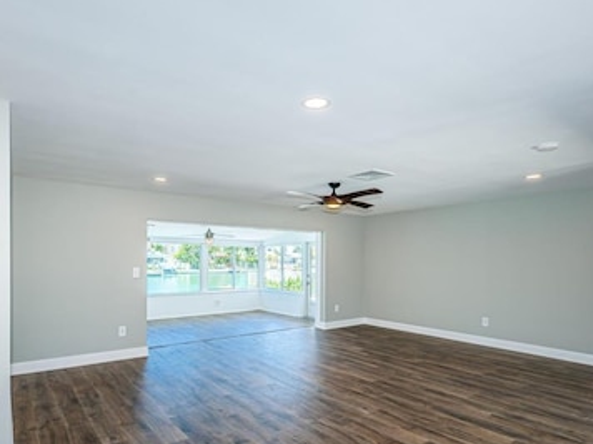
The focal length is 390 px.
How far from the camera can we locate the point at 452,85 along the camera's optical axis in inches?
94.9

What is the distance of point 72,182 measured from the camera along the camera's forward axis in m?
4.87

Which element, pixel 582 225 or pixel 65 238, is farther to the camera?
pixel 582 225

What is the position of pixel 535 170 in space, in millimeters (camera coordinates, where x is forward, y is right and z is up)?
(4624, 2587, 519)

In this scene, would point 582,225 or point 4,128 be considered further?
point 582,225

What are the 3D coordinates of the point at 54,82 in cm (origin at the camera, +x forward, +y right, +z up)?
(222, -138, 78)

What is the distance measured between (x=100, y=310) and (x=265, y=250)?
622 centimetres

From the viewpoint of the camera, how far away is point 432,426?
10.7ft

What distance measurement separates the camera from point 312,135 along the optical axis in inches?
128

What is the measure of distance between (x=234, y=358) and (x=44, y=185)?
3367mm

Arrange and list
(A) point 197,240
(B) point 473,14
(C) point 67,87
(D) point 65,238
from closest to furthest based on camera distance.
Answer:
1. (B) point 473,14
2. (C) point 67,87
3. (D) point 65,238
4. (A) point 197,240

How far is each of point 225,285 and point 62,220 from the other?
5.99 m

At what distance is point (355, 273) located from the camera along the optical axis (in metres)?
8.41

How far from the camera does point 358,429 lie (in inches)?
124

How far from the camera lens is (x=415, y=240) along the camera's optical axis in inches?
305

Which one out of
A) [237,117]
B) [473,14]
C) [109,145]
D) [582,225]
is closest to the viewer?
[473,14]

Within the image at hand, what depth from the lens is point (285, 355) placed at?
5.68 meters

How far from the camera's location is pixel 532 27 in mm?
1853

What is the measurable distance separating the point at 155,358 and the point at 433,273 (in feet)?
16.7

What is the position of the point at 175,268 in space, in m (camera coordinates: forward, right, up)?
(9.63, -3.09, -1.23)

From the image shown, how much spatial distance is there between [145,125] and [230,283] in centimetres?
804

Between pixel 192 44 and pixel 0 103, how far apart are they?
1.48 metres
